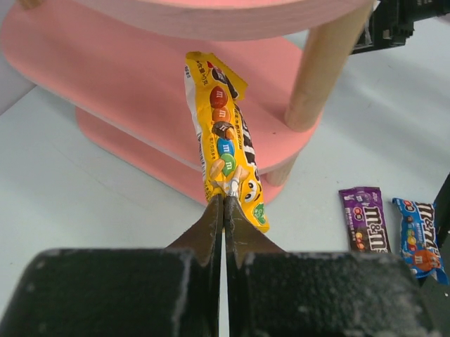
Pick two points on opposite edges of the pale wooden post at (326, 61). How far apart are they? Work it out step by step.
Real span ≈ 3.0 cm
Edges: (304, 50), (342, 69)
Apparent span = √((342 - 304)² + (69 - 50)²) = 42 px
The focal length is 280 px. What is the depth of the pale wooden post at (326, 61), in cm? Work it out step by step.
Distance = focal length × real span / apparent span = 280 × 3.0 / 42 = 20.0 cm
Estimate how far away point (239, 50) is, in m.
0.30
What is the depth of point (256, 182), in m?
0.17
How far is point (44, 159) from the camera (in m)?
0.48
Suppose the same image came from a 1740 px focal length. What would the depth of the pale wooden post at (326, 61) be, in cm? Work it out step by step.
Distance = focal length × real span / apparent span = 1740 × 3.0 / 42 = 124.3 cm
